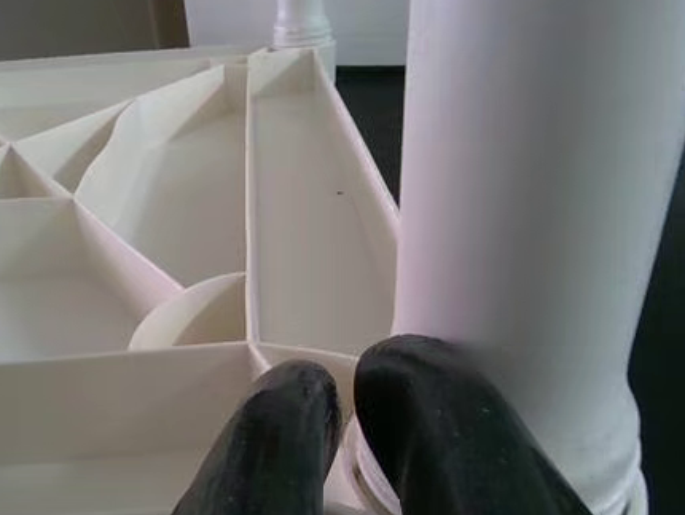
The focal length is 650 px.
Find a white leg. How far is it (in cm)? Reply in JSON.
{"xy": [558, 50], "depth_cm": 6.8}
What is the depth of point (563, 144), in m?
0.072
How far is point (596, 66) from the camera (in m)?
0.068
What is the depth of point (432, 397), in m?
0.074
